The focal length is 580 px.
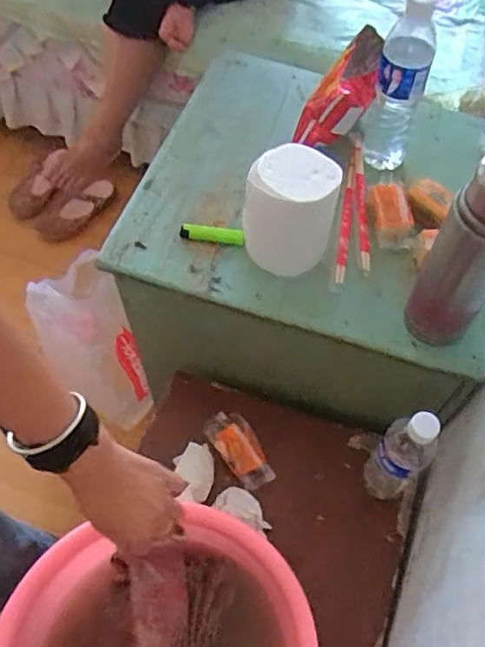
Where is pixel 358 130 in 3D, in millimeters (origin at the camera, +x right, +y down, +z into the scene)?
(167, -268, 824)

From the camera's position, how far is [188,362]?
900mm

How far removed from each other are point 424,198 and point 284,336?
0.827ft

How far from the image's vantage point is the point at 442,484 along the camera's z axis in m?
0.711

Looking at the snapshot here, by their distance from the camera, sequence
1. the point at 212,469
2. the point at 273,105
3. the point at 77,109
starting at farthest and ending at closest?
the point at 77,109 → the point at 273,105 → the point at 212,469

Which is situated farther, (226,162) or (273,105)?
(273,105)

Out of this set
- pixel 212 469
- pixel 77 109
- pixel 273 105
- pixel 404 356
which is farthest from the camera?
pixel 77 109

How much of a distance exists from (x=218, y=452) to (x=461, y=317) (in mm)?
373

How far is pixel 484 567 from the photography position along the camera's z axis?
47.3 centimetres

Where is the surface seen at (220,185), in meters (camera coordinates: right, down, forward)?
(-0.026, -0.187, 0.823)

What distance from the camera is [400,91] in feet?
2.325

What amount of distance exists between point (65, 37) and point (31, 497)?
1.088 m

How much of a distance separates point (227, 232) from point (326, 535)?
437 millimetres

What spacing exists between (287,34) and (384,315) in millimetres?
891

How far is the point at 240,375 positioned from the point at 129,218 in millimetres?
282

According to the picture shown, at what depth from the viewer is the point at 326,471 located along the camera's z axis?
81.8 centimetres

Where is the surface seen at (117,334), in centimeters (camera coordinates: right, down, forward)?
(-24.4, 2.8, 118.3)

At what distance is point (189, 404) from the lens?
2.857ft

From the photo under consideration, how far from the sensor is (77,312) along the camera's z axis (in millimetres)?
1166

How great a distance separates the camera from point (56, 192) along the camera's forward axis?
165.9 centimetres

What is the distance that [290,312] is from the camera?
70.7cm

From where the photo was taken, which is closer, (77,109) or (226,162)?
(226,162)
